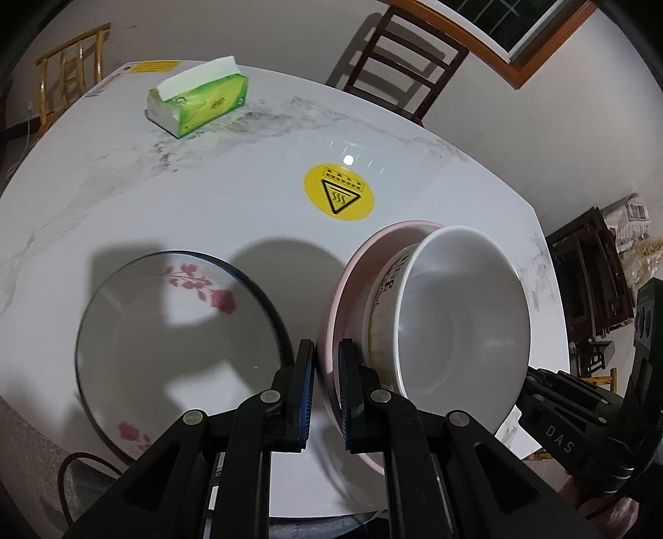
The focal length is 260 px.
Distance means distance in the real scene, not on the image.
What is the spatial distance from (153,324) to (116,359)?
55 mm

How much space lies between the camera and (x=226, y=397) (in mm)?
182

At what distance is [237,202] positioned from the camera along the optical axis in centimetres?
26.0

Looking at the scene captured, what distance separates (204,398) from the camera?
17.5 cm

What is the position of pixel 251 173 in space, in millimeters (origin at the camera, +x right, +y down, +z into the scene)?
(-96, -132, 281)

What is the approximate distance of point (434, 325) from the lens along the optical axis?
0.534 feet

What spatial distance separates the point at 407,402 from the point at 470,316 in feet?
0.373

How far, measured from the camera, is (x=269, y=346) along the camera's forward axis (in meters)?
0.183

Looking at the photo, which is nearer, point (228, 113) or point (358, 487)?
point (358, 487)

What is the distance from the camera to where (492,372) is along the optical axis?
0.450ft

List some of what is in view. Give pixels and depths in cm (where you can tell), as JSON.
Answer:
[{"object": "tabletop", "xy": [232, 199], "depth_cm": 25.9}, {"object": "white bowl", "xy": [462, 328], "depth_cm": 16.1}, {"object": "green tissue pack", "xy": [199, 102], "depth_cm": 24.0}, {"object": "pink plate", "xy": [338, 315]}, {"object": "dark chair", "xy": [404, 62]}, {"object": "yellow warning sticker", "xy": [339, 192], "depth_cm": 31.7}]

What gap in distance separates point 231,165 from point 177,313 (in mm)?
192

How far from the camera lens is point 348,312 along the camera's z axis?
0.432 feet

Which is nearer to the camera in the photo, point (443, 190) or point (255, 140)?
point (255, 140)

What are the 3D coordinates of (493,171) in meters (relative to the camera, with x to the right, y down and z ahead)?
(0.965, -0.652, 1.178)

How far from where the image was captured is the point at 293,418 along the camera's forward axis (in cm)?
7.0

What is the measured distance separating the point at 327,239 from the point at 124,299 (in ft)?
0.710

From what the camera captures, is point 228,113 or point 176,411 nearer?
point 176,411
